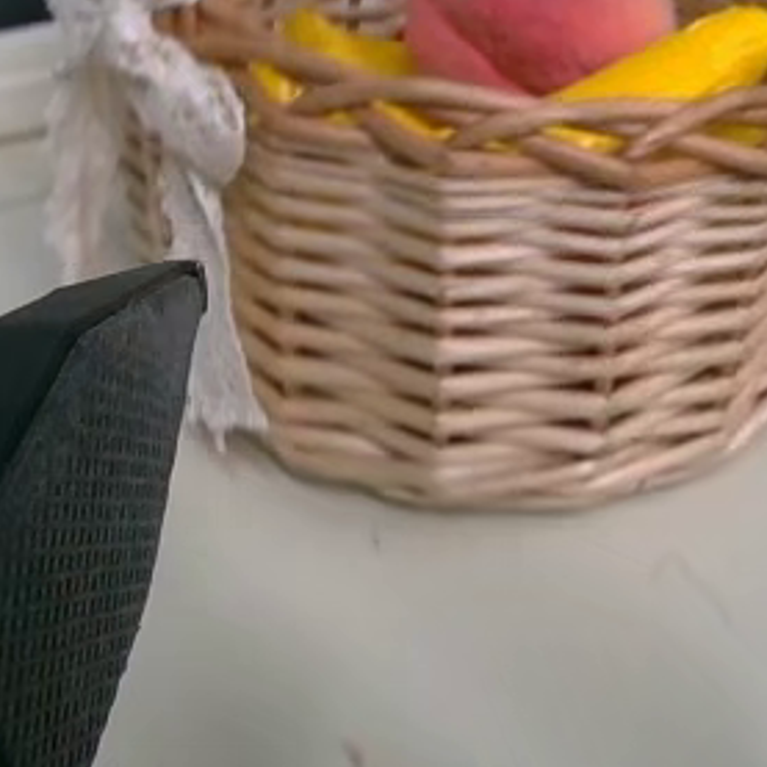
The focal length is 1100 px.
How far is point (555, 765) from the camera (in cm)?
19.2
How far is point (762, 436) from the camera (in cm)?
27.0
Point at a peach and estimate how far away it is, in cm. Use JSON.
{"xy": [524, 9], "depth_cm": 26.4}
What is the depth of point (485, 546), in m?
0.235
